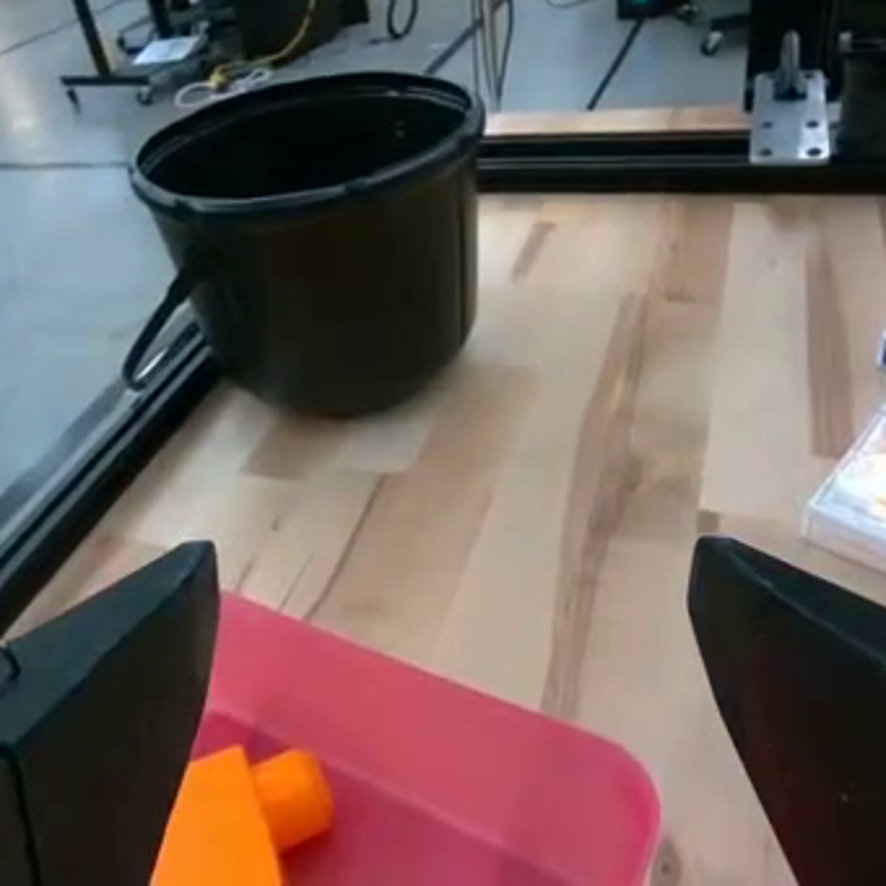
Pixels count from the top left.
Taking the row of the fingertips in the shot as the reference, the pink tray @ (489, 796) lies below it.
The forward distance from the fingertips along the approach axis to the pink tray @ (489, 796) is 10.1 centimetres.
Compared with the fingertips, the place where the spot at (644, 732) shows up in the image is lower.
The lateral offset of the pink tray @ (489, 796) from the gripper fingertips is 2.1 centimetres to the right.
